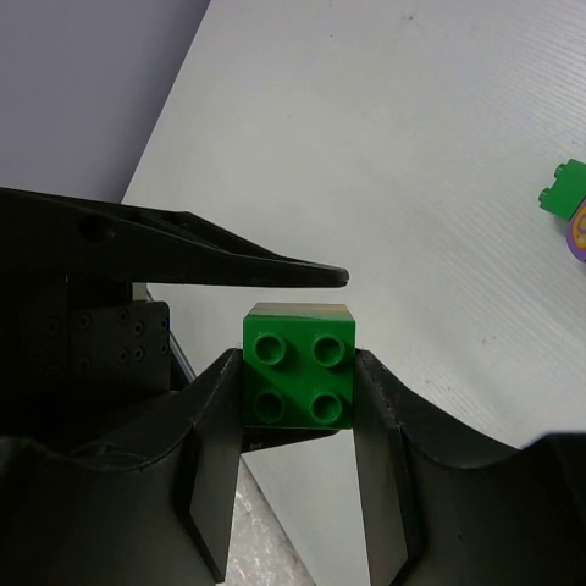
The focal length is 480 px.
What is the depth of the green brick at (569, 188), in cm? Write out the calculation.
Real size ≈ 1.9 cm
Opposite edges: (555, 179), (584, 198)
Size in pixels = √((584 - 555)² + (198 - 179)²) = 35 px
Distance from the camera = focal length × real size / size in pixels = 480 × 1.9 / 35 = 26.1 cm
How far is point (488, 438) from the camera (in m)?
0.08
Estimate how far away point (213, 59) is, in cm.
56.0
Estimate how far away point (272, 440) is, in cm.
15.6
